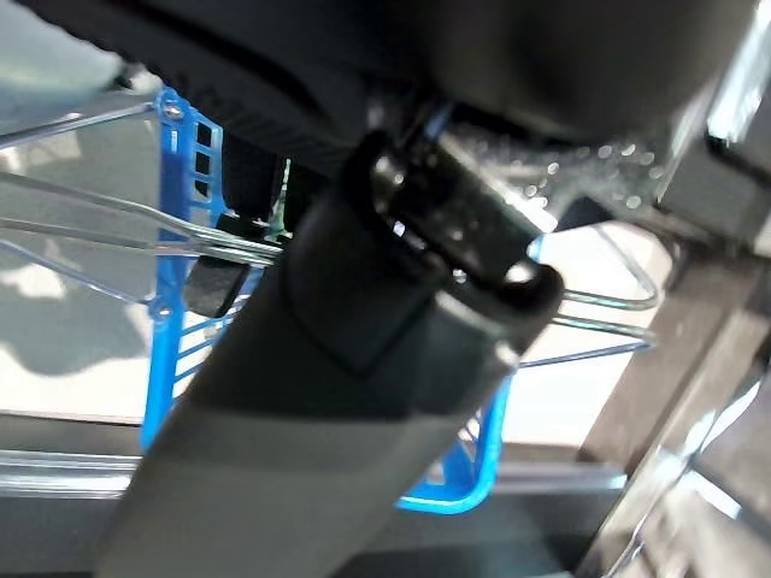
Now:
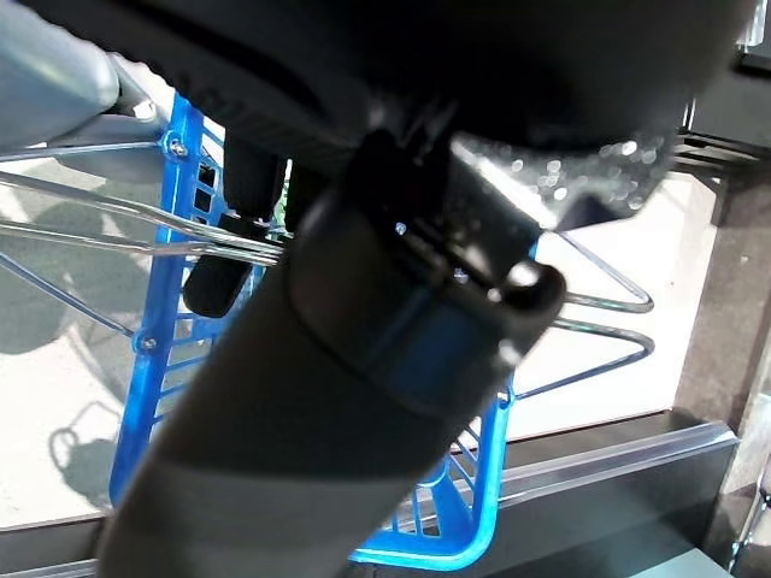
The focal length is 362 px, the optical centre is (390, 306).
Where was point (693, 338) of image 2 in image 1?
[616, 388]
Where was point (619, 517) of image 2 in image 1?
[506, 529]
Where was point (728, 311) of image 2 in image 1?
[652, 372]
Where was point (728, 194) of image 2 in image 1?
[684, 263]
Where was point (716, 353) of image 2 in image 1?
[632, 406]
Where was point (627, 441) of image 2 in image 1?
[532, 464]
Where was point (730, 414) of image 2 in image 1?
[628, 463]
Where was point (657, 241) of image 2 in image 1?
[608, 293]
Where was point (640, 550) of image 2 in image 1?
[517, 563]
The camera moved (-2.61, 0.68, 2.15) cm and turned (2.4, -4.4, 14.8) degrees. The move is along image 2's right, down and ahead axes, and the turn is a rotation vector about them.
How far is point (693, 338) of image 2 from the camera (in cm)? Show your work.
Same point in image 1: (616, 388)
Lens distortion: small
With the camera's turn undone = (616, 388) rotated by (-2.4, 4.4, -14.8) degrees = (675, 341)
Disparity in x = 675 - 693 = -18 px
Pixels from centre = 675 - 390 = 285 px
Depth = (focal length * move right - pixels from centre * move ahead) / disparity = (362 * (-2.61) - 285 * 2.15) / (-18) = (-944.82 - 612.75) / (-18) = -1557.57 / (-18) = 86.5 cm
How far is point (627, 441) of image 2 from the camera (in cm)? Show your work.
Same point in image 1: (532, 464)
Lens distortion: small
With the camera's turn undone = (532, 464) rotated by (-2.4, 4.4, -14.8) degrees = (608, 441)
Disparity in x = 608 - 627 = -19 px
Pixels from centre = 608 - 390 = 218 px
Depth = (focal length * move right - pixels from centre * move ahead) / disparity = (362 * (-2.61) - 218 * 2.15) / (-19) = (-944.82 - 468.7) / (-19) = -1413.52 / (-19) = 74.4 cm
